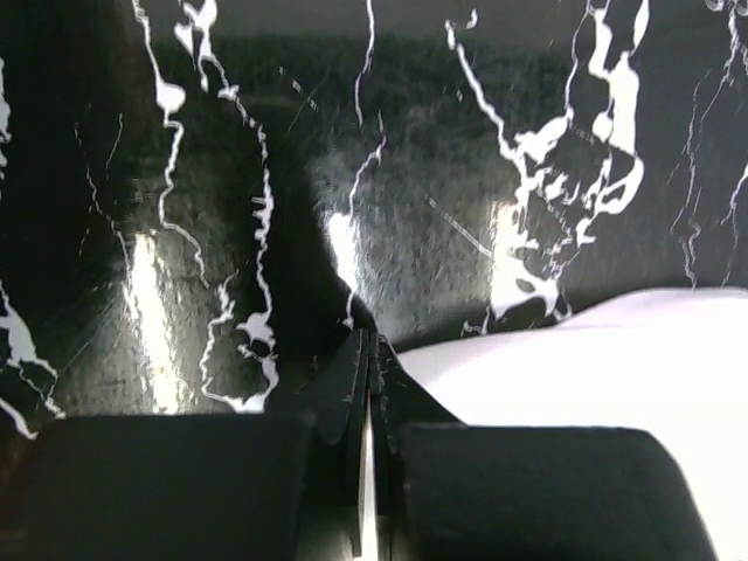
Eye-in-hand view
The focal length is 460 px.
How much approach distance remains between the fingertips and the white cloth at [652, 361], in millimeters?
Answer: 6 mm
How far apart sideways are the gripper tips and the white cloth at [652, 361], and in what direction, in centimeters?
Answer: 10.5 cm right
